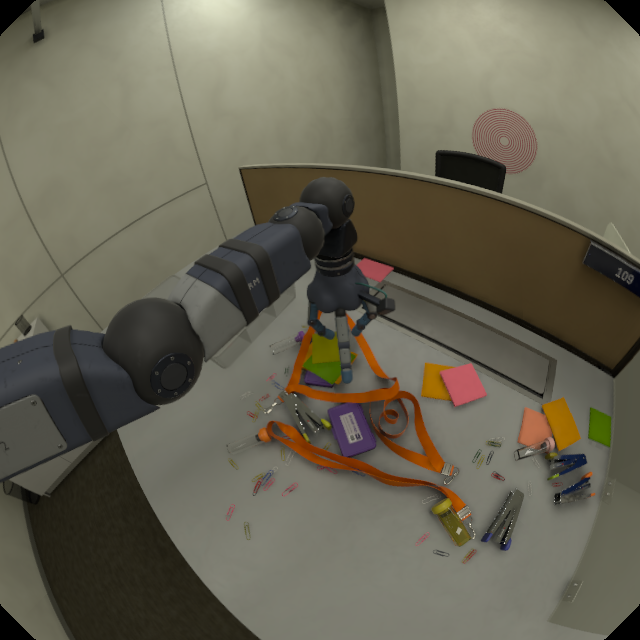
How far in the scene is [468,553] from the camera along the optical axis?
0.734 feet

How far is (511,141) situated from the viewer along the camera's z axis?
4.409 feet

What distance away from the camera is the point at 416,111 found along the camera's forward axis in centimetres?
172.7

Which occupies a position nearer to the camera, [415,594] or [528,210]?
[415,594]

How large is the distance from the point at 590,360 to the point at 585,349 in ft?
0.14

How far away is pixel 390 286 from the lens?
0.66 meters

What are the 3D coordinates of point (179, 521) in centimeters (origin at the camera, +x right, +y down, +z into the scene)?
(-24.7, 35.4, 30.8)

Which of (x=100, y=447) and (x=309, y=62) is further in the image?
(x=309, y=62)

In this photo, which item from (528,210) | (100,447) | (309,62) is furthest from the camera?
(309,62)

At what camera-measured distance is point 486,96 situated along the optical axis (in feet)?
3.99

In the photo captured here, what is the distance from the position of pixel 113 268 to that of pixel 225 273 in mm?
1650

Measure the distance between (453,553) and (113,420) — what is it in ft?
1.48

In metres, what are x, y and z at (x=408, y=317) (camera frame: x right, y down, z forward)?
(0.204, -0.006, 0.572)

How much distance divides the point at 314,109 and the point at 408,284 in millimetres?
2181

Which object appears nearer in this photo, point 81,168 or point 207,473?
point 207,473

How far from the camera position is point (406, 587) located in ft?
0.69

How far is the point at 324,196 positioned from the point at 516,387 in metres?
0.49

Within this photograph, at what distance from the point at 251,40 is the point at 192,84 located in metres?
0.64

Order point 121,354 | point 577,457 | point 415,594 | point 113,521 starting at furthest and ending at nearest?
point 113,521 > point 577,457 > point 415,594 > point 121,354

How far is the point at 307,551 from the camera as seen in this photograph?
0.899ft

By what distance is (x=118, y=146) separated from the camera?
930 mm

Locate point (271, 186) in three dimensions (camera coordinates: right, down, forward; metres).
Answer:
(-0.184, -0.505, 0.876)

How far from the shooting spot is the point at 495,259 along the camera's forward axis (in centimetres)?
49.9
